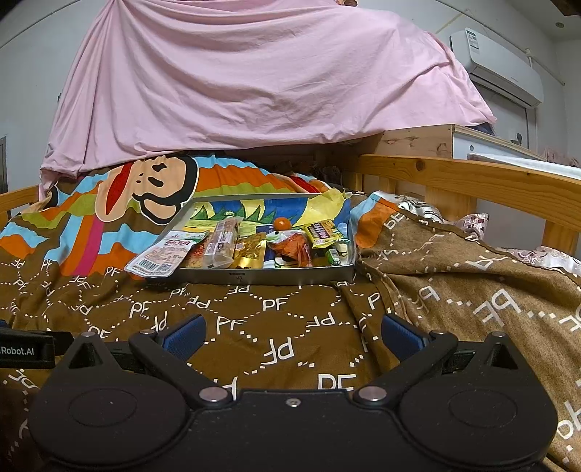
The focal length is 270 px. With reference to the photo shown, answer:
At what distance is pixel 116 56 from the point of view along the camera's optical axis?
699mm

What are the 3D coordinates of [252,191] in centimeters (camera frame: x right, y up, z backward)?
(-10.0, 13.8, -62.5)

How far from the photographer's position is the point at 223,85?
0.671 metres

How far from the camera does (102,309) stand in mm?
310

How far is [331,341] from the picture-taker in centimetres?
24.0

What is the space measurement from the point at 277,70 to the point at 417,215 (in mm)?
588

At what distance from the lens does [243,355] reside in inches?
9.28

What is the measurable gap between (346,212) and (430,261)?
0.267m

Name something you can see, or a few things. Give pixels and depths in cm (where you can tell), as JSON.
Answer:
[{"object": "clear biscuit pack", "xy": [221, 241]}, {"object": "pink sheet", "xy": [254, 80], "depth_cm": 65.7}, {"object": "small orange fruit", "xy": [280, 222], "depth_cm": 49.2}, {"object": "yellow candy bar", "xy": [321, 230], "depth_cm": 43.4}, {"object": "white tofu pack", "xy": [163, 254], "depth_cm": 42.6}, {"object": "gold pack", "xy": [251, 250], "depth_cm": 43.2}]

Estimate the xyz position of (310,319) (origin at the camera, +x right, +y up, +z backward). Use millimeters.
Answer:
(18, -78, -297)

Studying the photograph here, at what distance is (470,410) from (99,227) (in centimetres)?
66.3

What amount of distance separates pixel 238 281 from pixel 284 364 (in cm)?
19.3

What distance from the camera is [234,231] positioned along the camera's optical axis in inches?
17.97

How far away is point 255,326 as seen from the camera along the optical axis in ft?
0.900

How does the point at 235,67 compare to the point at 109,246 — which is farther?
the point at 235,67

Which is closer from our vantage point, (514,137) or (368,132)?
(368,132)

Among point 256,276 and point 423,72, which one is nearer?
point 256,276

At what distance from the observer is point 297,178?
29.19 inches
